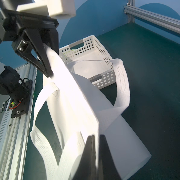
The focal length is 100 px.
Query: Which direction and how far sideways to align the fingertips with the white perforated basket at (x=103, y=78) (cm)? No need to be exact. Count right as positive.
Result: 3
